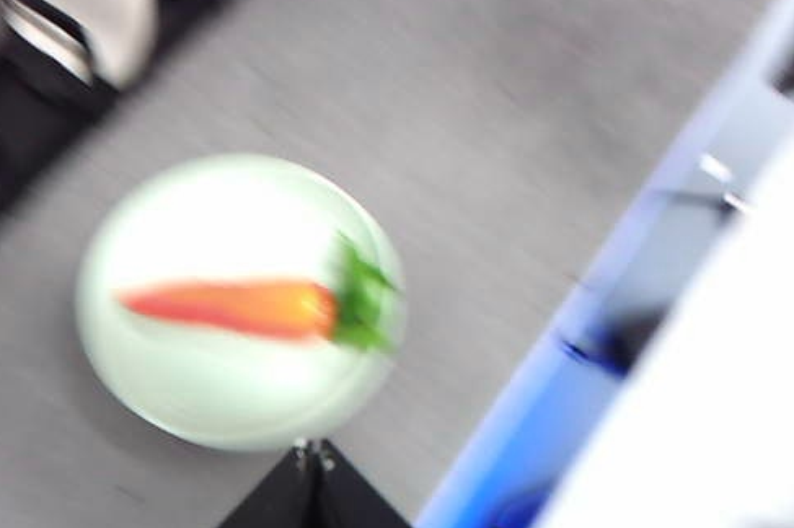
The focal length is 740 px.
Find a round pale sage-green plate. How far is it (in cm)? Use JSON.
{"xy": [230, 215], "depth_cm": 52.0}
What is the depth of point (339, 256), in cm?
50.6
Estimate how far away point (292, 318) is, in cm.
46.6
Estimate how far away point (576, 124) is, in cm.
54.5
